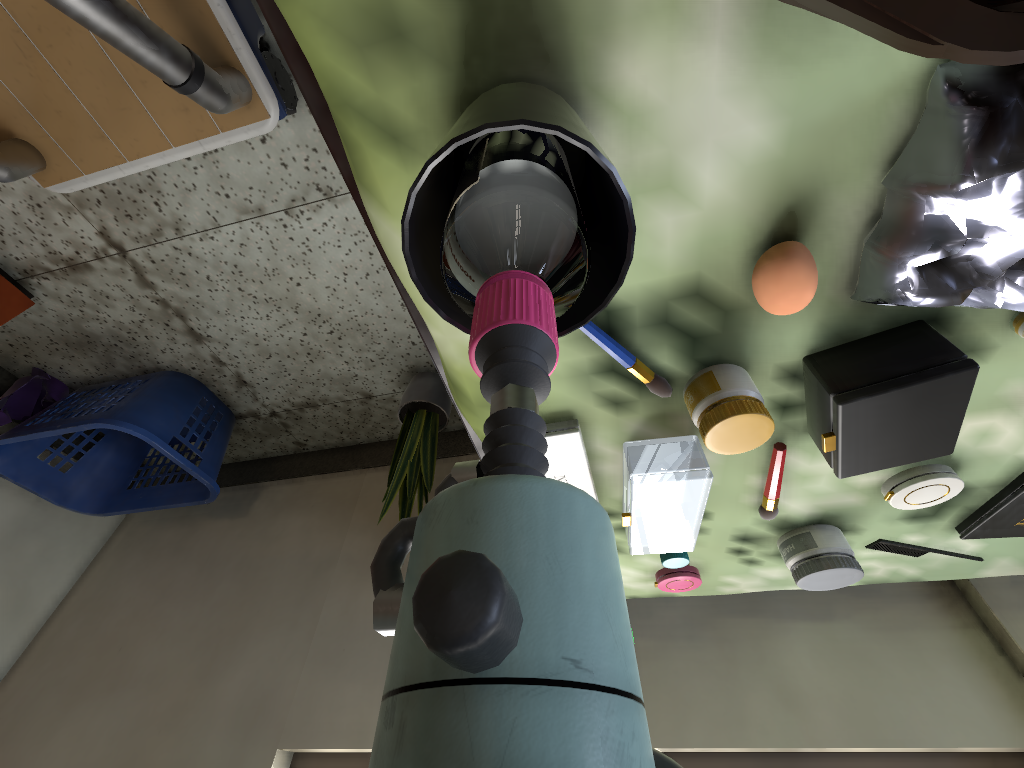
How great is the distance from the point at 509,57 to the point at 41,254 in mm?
1382

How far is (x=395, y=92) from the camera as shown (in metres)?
0.238

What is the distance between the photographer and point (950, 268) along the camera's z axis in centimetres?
26.4

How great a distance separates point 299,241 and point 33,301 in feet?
2.600

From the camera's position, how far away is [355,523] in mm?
1256

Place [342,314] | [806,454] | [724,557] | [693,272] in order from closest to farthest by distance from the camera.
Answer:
1. [693,272]
2. [806,454]
3. [724,557]
4. [342,314]

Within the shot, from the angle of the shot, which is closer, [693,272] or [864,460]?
[693,272]

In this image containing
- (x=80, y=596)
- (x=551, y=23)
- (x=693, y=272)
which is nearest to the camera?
(x=551, y=23)

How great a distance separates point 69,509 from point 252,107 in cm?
146.5

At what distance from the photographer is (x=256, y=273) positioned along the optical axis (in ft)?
3.349

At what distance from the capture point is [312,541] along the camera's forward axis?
4.088 ft

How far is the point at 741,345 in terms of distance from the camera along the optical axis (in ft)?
1.181

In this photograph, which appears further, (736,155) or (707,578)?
(707,578)

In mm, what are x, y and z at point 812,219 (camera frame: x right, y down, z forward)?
(208, -114, 285)

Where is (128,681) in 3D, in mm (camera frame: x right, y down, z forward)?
(-1000, 776, 1070)

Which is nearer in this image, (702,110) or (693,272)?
(702,110)

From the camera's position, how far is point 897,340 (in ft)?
1.096

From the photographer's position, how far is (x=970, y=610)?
78.0 centimetres

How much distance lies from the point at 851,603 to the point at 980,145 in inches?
37.32

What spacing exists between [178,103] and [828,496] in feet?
3.664

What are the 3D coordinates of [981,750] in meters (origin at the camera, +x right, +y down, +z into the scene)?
(0.781, 0.610, 0.683)

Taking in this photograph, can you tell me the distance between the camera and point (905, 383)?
0.310m

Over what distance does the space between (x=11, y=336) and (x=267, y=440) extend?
71.5cm
